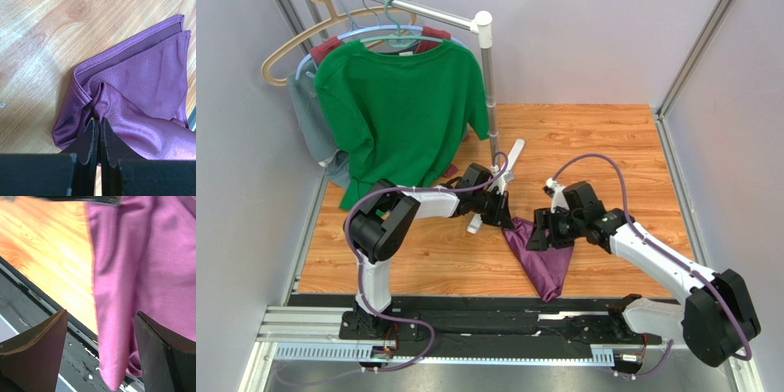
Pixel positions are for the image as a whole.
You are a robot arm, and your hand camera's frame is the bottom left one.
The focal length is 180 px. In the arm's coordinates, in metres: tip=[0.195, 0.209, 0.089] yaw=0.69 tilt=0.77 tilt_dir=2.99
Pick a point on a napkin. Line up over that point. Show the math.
Napkin: pixel (121, 298)
Spot straight below the gripper: (131, 292)
Offset right in the image ≈ -0.008 m
Offset up in the image ≈ -0.005 m
Image right, in the arm's axes = (cos(yaw), sin(yaw)) = (cos(0.69), sin(0.69)) = (0.771, 0.637)
Image up, in the arm's axes = (-sin(yaw), cos(yaw)) = (-0.637, 0.771)
Move = offset right × image right + offset up × image up = -0.008 × (0.771, 0.637) + (-0.005) × (-0.637, 0.771) = (-0.003, -0.009) m
Goal = tip + move = (0.195, 0.209) + (-0.003, -0.009) = (0.192, 0.200) m
Distance to move = √((-0.003)² + (-0.009)²) = 0.009 m
Lined up before moving (within 0.02 m)? 0.009 < 0.02, so yes
